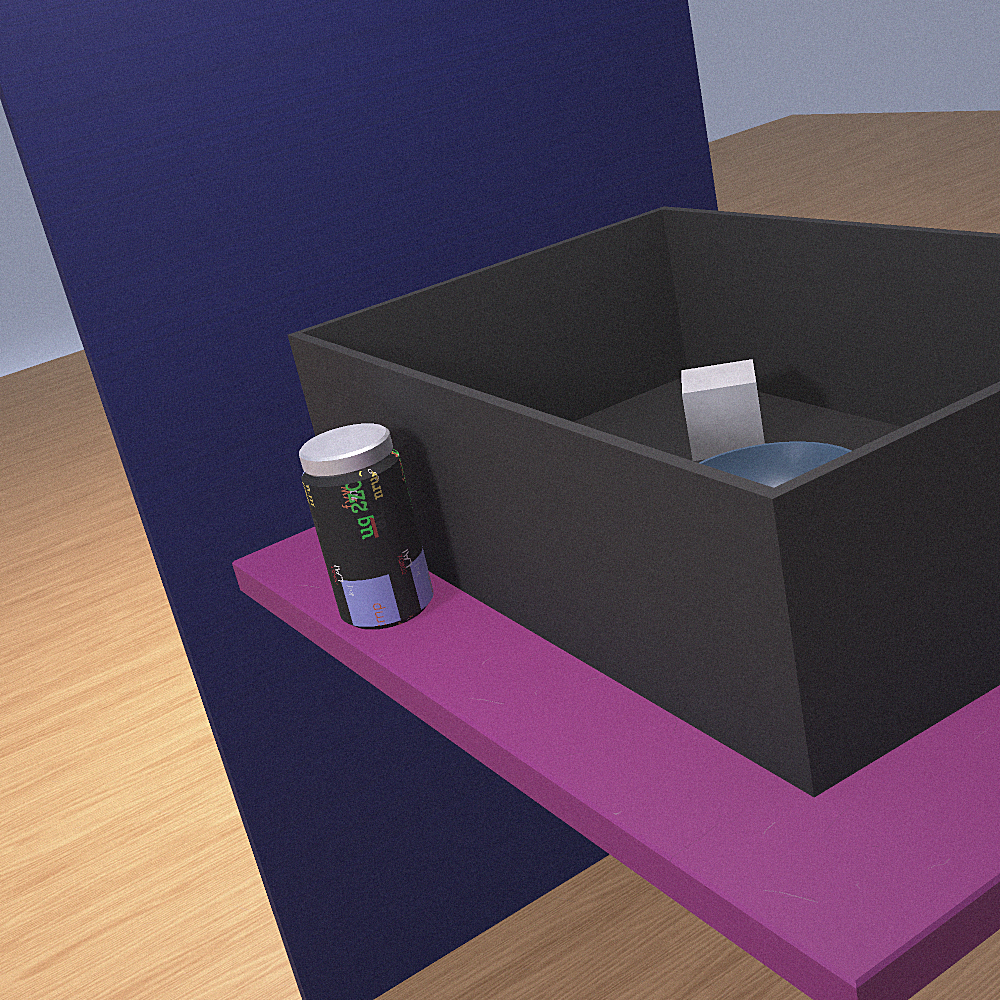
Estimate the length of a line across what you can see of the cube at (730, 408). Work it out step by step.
Real size ≈ 5.9 cm
Edges: (686, 415), (758, 404)
Size in the image = √((758 − 686)² + (415 − 404)²) = 73 px
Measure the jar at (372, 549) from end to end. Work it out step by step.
Real size ≈ 14.6 cm
Edges: (339, 428), (393, 626)
Size in the image = √((393 − 339)² + (626 − 428)²) = 205 px
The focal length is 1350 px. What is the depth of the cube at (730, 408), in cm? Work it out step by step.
Depth = focal length × real size / size in the image = 1350 × 5.9 / 73 = 109.1 cm
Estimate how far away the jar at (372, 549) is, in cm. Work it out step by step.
Depth = focal length × real size / size in the image = 1350 × 14.6 / 205 = 96.1 cm
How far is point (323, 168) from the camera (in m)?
1.338
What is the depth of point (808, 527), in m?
0.650
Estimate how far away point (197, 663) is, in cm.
138.1
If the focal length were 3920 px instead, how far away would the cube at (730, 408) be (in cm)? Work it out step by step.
Depth = focal length × real size / size in the image = 3920 × 5.9 / 73 = 316.8 cm
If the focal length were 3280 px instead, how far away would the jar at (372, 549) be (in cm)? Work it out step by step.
Depth = focal length × real size / size in the image = 3280 × 14.6 / 205 = 233.6 cm
